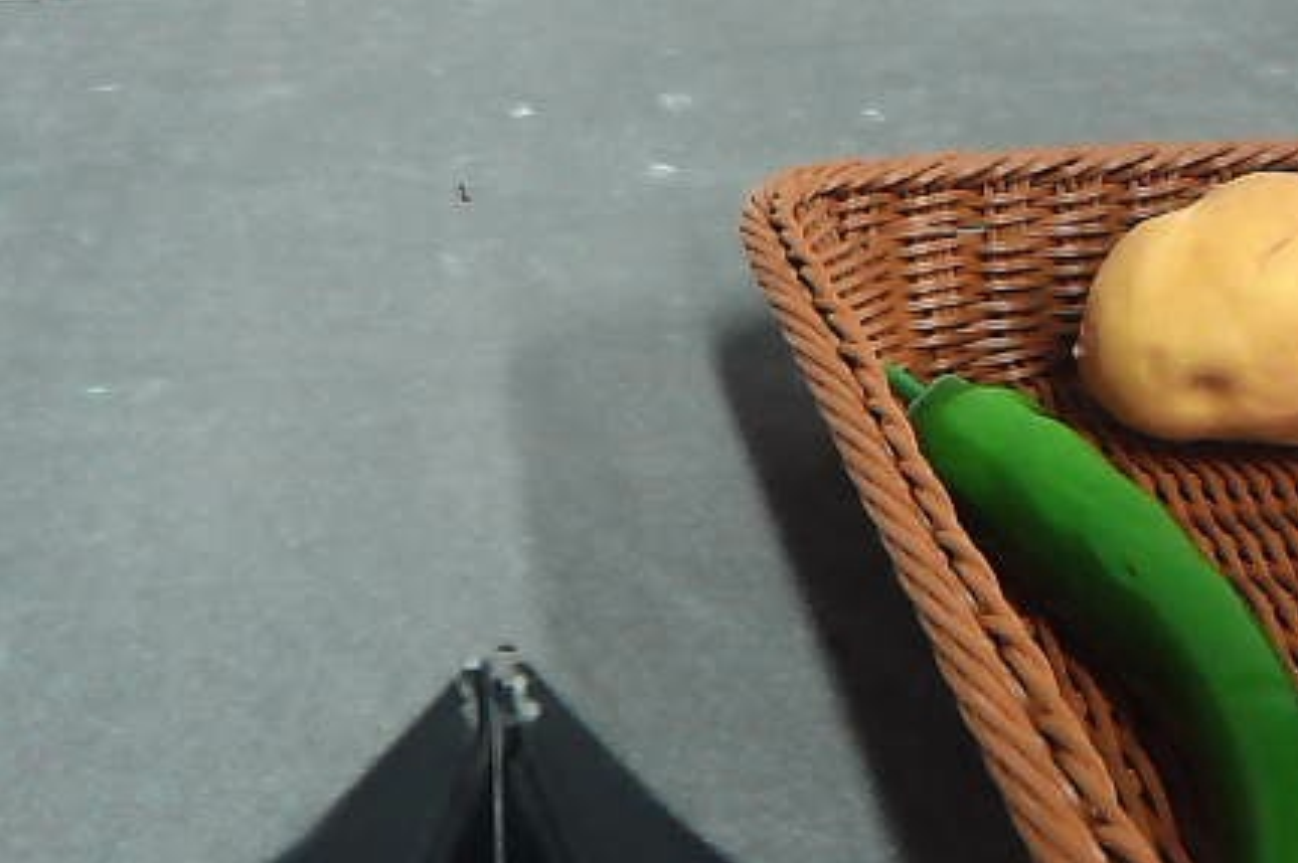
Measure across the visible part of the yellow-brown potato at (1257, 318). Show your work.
True size ~ 6.3 cm
Endpoints: (1257, 176), (1257, 439)
Size in the image = 439 - 176 = 263 px
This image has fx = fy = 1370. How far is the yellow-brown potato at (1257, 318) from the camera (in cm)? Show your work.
Distance from the camera = focal length * true size / size in the image = 1370 * 6.3 / 263 = 32.8 cm
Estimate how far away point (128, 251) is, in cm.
47.5
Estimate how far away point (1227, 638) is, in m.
0.248
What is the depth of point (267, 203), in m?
0.505
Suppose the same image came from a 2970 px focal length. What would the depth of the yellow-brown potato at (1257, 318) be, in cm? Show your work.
Distance from the camera = focal length * true size / size in the image = 2970 * 6.3 / 263 = 71.1 cm
